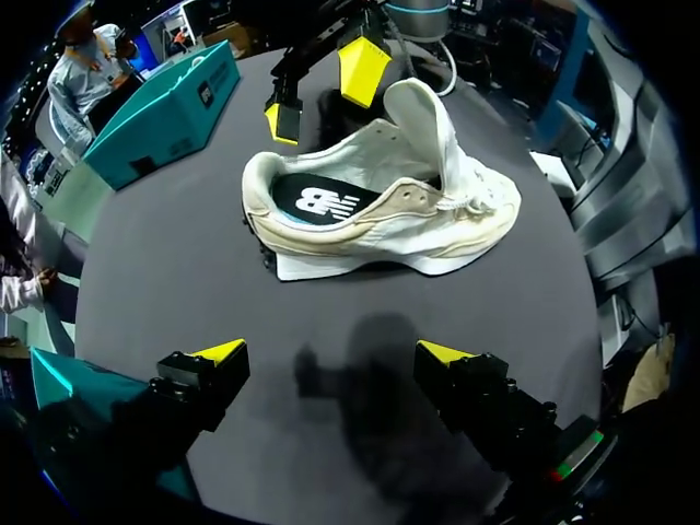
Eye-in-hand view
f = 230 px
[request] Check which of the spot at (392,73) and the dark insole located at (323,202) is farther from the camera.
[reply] spot at (392,73)
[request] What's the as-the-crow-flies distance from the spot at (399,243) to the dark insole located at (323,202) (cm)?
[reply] 7.1
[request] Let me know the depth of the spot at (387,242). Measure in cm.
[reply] 17.4
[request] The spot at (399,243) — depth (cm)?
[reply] 17.9
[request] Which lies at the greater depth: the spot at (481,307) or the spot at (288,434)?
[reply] spot at (481,307)
